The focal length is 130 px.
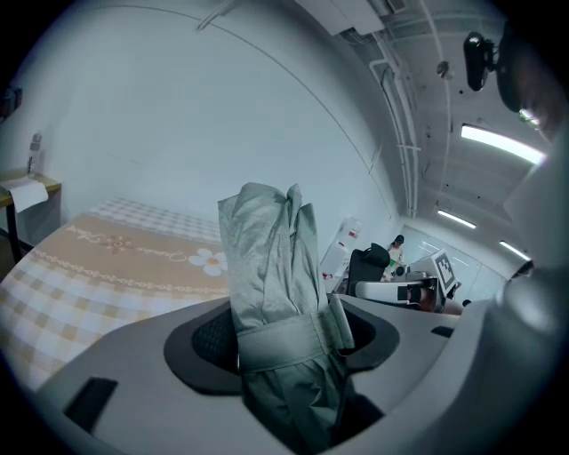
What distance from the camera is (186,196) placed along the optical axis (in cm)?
76.8

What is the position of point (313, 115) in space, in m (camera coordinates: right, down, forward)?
(0.274, -1.056, 1.020)

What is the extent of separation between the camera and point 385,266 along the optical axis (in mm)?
1032

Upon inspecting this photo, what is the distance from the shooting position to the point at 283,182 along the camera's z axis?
3.729 ft

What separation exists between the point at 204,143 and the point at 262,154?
0.421 meters

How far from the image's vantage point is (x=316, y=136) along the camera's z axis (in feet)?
3.698

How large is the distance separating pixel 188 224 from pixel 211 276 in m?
0.444

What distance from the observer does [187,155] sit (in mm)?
683

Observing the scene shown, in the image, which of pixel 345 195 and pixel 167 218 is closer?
pixel 167 218

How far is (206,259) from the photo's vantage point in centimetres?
47.2

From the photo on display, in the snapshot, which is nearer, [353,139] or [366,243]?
[353,139]

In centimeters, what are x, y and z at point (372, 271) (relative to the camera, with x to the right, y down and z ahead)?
(77.4, 38.4, 102.7)

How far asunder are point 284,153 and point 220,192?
0.606 m

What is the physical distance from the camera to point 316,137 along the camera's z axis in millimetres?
1136

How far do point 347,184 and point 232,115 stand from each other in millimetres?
1527

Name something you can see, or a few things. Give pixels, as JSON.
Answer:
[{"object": "umbrella", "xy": [276, 285]}]

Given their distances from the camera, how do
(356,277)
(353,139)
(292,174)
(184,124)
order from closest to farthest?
(184,124), (356,277), (292,174), (353,139)

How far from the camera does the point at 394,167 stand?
2.397 meters
